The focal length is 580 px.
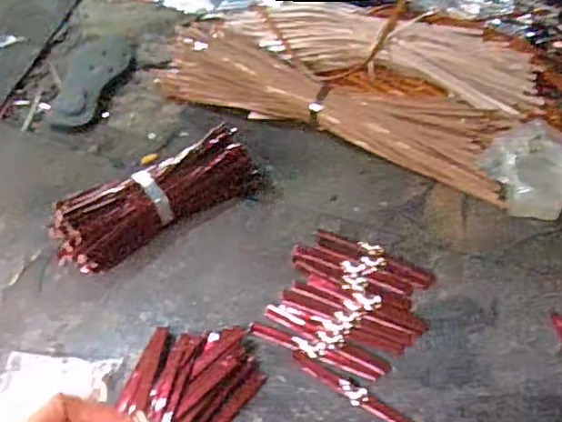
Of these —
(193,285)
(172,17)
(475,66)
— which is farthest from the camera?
(172,17)

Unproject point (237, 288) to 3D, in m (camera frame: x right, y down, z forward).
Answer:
(-0.049, 0.089, 0.660)

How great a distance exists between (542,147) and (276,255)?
375mm

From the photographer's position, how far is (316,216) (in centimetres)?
71.1

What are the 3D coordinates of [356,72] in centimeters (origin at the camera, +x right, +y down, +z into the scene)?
(11.1, -20.3, 84.7)

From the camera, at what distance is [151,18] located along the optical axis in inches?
40.86

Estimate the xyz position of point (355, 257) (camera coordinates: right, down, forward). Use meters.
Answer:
(0.086, 0.054, 0.669)

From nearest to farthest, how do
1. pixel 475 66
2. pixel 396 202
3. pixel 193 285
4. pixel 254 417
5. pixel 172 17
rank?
pixel 254 417, pixel 193 285, pixel 396 202, pixel 475 66, pixel 172 17

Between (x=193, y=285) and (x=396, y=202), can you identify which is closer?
(x=193, y=285)

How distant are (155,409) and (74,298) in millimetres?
186

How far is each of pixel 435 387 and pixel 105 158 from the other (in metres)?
0.531

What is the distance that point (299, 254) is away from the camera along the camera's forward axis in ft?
2.216

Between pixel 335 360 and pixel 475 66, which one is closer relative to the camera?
pixel 335 360

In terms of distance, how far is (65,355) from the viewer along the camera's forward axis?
615 mm

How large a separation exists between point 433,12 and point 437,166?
340 millimetres

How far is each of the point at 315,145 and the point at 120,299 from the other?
1.128 ft

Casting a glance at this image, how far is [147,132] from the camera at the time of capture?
2.835 ft

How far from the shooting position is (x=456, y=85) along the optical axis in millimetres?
844

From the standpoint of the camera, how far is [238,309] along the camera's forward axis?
0.644m

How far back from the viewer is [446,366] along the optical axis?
0.588 metres

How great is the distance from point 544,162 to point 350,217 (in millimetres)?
260

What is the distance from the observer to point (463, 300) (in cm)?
62.5
